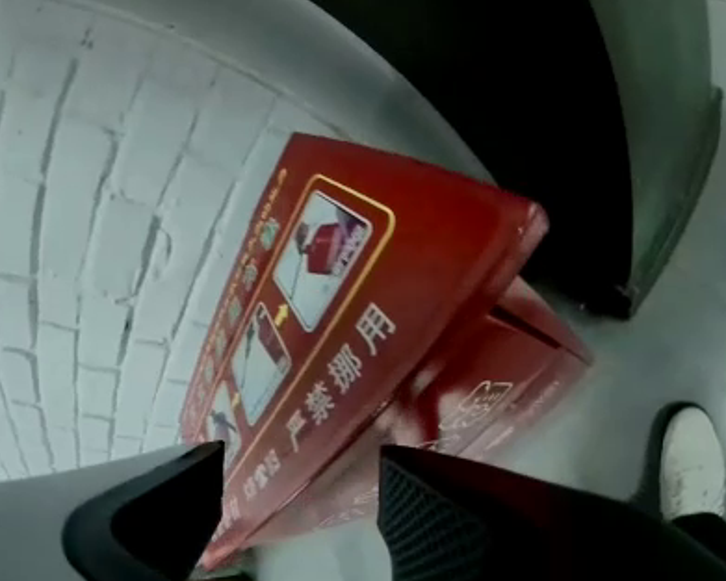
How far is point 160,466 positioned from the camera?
0.05 meters

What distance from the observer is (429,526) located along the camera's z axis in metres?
0.06

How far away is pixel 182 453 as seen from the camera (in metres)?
0.06

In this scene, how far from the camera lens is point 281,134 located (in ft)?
0.61

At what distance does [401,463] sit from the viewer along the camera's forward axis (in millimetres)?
73

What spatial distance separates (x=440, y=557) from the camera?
5.3 centimetres
